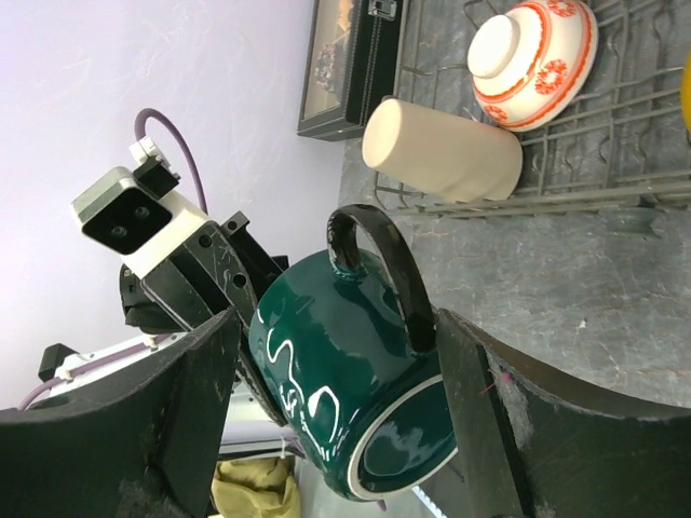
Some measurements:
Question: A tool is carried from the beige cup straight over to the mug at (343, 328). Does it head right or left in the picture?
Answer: left

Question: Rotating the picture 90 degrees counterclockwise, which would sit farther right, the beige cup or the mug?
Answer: the mug

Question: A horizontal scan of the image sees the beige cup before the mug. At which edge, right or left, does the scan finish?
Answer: left

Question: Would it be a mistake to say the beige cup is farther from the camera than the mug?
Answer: no

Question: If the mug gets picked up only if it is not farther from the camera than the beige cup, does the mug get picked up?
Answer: yes

